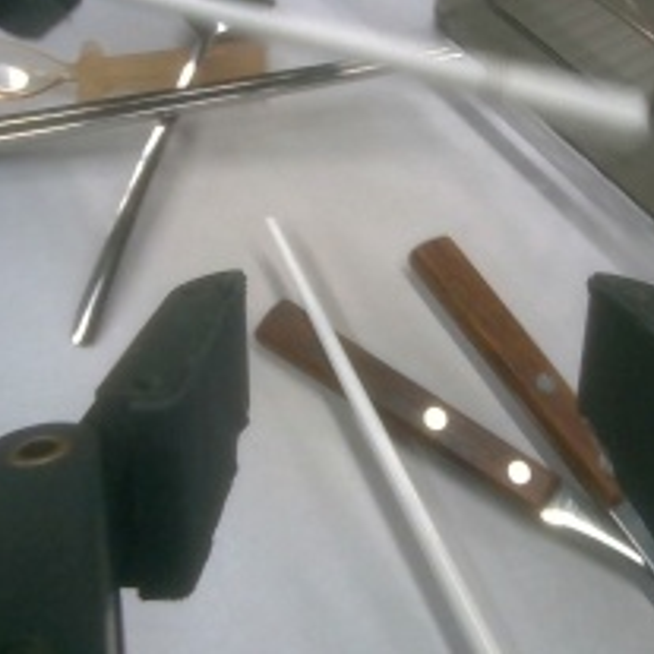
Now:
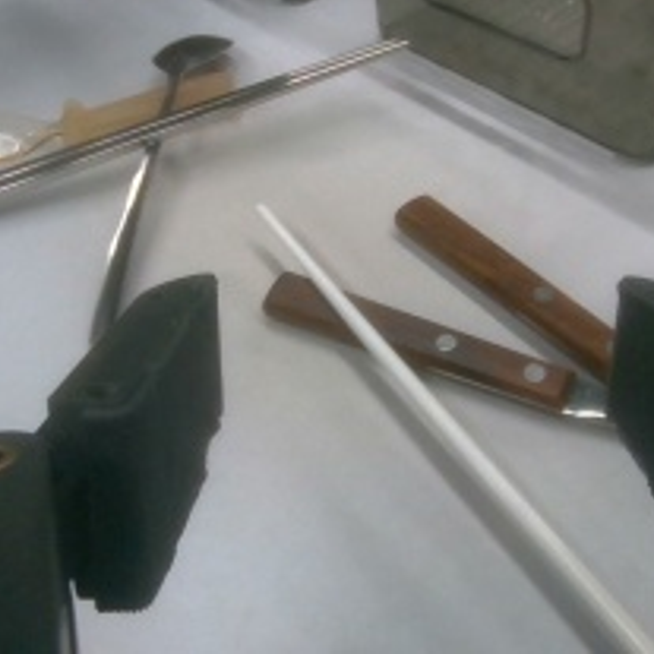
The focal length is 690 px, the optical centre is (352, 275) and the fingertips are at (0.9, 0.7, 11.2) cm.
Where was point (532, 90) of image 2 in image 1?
[582, 128]
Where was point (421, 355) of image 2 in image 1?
[407, 426]
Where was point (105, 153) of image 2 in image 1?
[120, 118]
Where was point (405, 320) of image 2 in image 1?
[398, 382]
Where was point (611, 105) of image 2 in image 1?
out of view
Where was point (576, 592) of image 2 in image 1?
out of view
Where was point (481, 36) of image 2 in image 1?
[541, 57]
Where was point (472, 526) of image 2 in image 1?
[424, 620]
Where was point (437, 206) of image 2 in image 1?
[456, 253]
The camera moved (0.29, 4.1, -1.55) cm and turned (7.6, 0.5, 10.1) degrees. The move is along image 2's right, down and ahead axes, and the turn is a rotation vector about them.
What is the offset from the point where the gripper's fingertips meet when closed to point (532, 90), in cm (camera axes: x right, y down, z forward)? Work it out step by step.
Match in image 1: (582, 128)
Lens distortion: small
Without the rotation = (582, 128) rotated by (-7.6, -0.5, -10.1) degrees = (550, 185)
Shift in y = 185 − 90 = 95 px
Pixels from centre = 185 − 275 = -90 px
Depth = (focal length × move down − pixels from centre × move ahead) / shift = (690 × 4.1 − (-90) × (-1.55)) / 95 = (2829 − 139.5) / 95 = 2689.5 / 95 = 28.3 cm
Right of the camera = (x − centre x) × depth / focal length = (532 − 352) × 28.3 / 690 = 7.4 cm
Down from the camera = (y − centre y) × depth / focal length = (90 − 275) × 28.3 / 690 = -7.6 cm
From the fingertips = (right, down, depth) − fingertips = (7.4, -7.6, 28.3) − (0.9, 0.7, 11.2) = (6.5, -8.3, 17.1) cm
Between the fingers? no
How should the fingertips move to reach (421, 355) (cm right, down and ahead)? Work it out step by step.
Match in image 1: (407, 426)
Lens distortion: small
Without the rotation = (407, 426) rotated by (-7.6, -0.5, -10.1) degrees = (438, 513)
Shift in y = 513 − 355 = 158 px
Pixels from centre = 513 − 275 = 238 px
Depth = (focal length × move down − pixels from centre × move ahead) / shift = (690 × 4.1 − 238 × (-1.55)) / 158 = (2829 − (-368.9)) / 158 = 3197.9 / 158 = 20.2 cm
Right of the camera = (x − centre x) × depth / focal length = (421 − 352) × 20.2 / 690 = 2.0 cm
Down from the camera = (y − centre y) × depth / focal length = (355 − 275) × 20.2 / 690 = 2.3 cm
From the fingertips = (right, down, depth) − fingertips = (2.0, 2.3, 20.2) − (0.9, 0.7, 11.2) = (1.1, 1.6, 9.0) cm
Between the fingers? no
